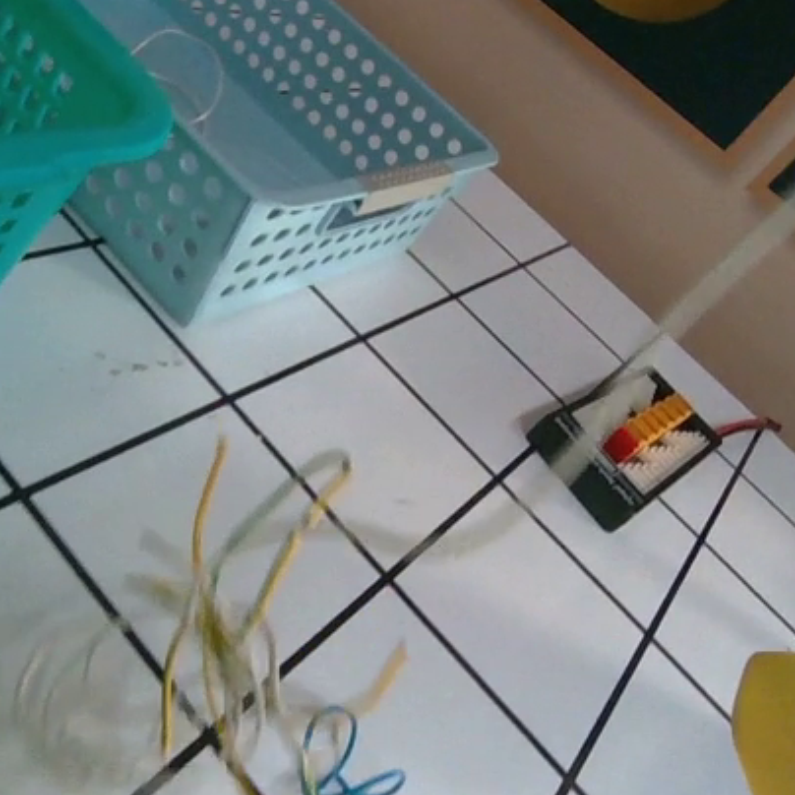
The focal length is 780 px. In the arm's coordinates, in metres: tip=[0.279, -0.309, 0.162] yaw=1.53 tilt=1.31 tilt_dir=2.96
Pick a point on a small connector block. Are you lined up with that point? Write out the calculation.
Small connector block: pixel (624, 451)
Going straight down, the gripper lands: below the image
Error right in the image ≈ 0.230 m
Error up in the image ≈ 0.244 m
Image right, in the arm's axes = (cos(yaw), sin(yaw)) = (cos(1.53), sin(1.53)) = (0.041, 0.999)
Image up, in the arm's axes = (-sin(yaw), cos(yaw)) = (-0.999, 0.041)
Move = error right * image right + error up * image up = 0.230 * (0.041, 0.999) + 0.244 * (-0.999, 0.041) = (-0.234, 0.240) m
Goal = tip + move = (0.279, -0.309) + (-0.234, 0.240) = (0.045, -0.069) m
Length of the move = sqrt((-0.234)^2 + 0.240^2) = 0.335 m
Lined up (within 0.02 m)? 0.335 >= 0.02, so no
